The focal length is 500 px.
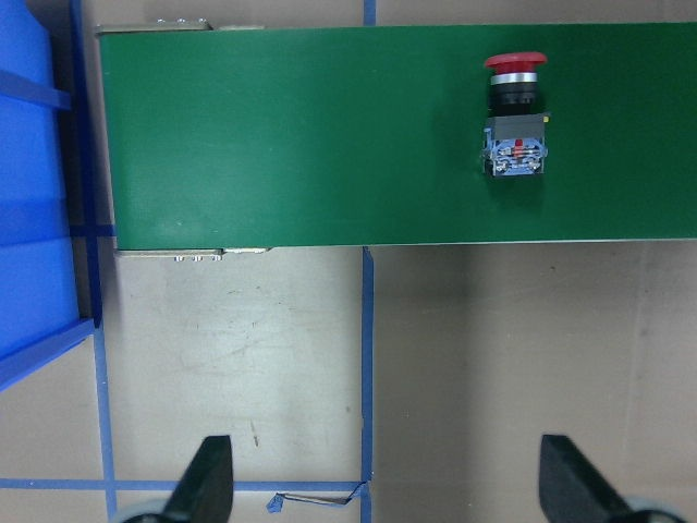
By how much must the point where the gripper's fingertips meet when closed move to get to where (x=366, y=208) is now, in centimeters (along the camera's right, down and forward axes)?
(-0.2, -9.7, 20.4)

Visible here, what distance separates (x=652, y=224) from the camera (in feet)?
1.192

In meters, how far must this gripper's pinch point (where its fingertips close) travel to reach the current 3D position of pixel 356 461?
0.329

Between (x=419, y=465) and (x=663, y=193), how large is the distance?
0.304 m

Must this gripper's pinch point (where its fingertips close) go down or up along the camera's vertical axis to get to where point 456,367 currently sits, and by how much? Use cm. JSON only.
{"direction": "down", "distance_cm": 3.6}

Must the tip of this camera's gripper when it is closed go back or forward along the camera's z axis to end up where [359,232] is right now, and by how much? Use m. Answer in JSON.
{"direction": "forward", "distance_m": 0.206}

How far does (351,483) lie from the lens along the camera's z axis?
0.468 metres

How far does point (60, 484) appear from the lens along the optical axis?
46.9 centimetres

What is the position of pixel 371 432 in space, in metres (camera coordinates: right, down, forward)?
(0.019, 0.153, 0.460)

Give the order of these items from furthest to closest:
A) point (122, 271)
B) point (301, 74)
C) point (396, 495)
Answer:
point (396, 495)
point (122, 271)
point (301, 74)

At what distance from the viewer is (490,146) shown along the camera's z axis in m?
0.345

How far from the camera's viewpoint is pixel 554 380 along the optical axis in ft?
1.485

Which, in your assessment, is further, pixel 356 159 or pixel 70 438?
pixel 70 438

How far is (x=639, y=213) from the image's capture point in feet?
1.189

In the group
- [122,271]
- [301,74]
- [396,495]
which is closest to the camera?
[301,74]

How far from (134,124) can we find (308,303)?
7.72 inches

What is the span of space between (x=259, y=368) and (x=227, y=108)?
225 mm

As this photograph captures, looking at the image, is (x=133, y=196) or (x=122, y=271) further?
(x=122, y=271)

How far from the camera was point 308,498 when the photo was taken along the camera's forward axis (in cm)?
47.0

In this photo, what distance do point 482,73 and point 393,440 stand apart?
0.318 m

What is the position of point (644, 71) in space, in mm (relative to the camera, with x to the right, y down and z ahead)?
(204, -134, 351)

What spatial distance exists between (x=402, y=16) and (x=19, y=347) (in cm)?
38.1

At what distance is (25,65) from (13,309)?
0.178 m

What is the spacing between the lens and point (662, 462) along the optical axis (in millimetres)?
464

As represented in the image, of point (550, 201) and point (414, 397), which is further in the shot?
point (414, 397)

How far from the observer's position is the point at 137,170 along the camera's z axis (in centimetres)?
36.1

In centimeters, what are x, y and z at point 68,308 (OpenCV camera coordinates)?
(-23.8, 3.8, 42.4)
